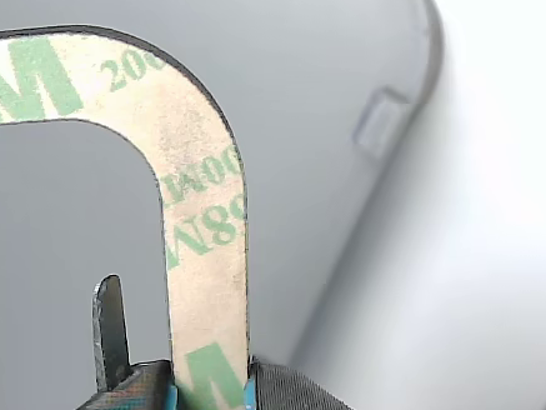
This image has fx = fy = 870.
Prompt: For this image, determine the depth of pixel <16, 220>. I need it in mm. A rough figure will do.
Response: I'd estimate 224 mm.

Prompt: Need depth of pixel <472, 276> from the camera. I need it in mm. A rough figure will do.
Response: Maybe 255 mm.

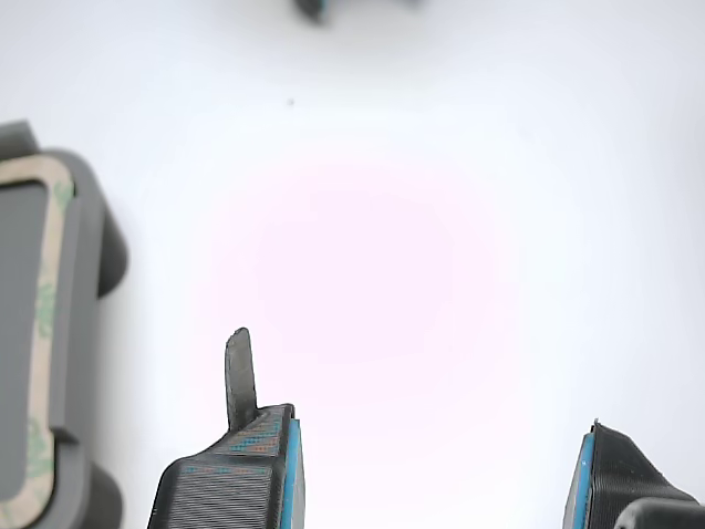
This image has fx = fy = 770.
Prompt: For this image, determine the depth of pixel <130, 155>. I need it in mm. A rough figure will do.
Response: I'd estimate 365 mm.

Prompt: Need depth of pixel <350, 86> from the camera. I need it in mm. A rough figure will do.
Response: Maybe 384 mm.

